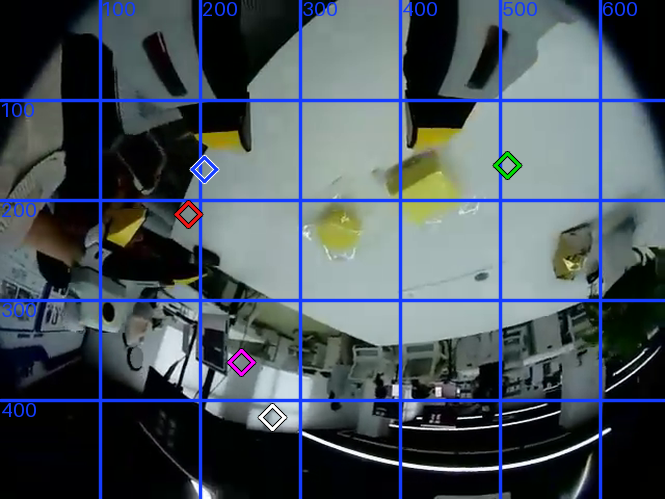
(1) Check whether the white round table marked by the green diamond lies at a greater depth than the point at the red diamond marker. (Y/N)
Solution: N
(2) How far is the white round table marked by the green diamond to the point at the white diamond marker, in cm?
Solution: 561.5cm
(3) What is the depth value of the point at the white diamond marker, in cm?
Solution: 387.1cm
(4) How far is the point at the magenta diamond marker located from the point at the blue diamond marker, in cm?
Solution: 468.0cm
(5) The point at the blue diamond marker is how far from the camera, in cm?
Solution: 34.9cm
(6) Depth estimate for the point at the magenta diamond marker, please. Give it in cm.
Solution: 395.7cm
